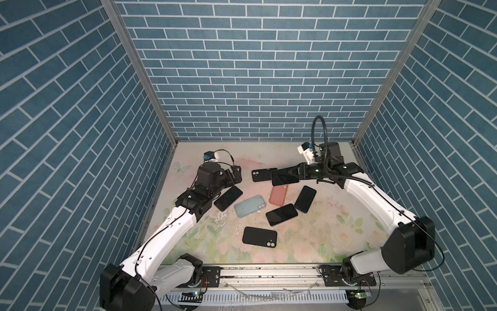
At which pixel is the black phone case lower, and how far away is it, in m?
(253, 236), 0.856 m
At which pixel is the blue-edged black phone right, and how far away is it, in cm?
(303, 204), 94.0 cm
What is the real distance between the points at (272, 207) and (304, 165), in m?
0.34
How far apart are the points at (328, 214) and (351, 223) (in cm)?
10.7
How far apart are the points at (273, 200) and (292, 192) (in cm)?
11.0
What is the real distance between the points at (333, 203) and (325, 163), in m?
0.42
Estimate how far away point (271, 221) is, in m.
0.89
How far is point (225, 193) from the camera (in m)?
0.99
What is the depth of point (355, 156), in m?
1.19
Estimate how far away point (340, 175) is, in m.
0.58
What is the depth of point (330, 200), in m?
0.98
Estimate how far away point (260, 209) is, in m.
0.93
